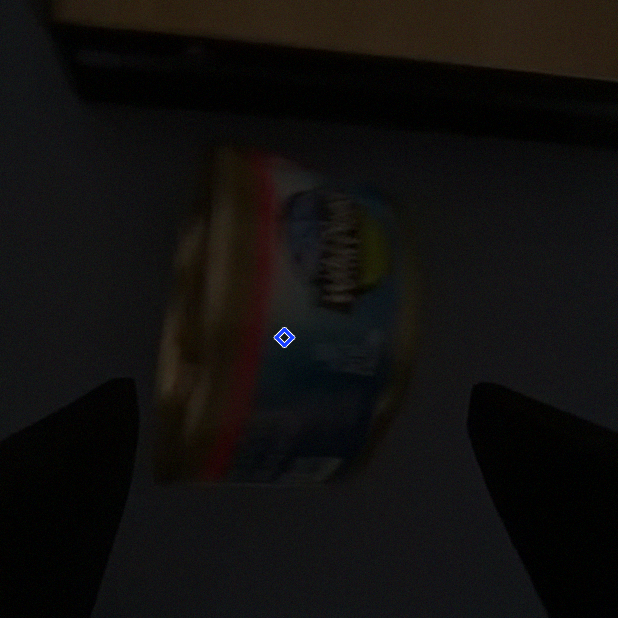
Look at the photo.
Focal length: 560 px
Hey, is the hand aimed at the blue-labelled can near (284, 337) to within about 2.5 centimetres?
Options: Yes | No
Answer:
Yes
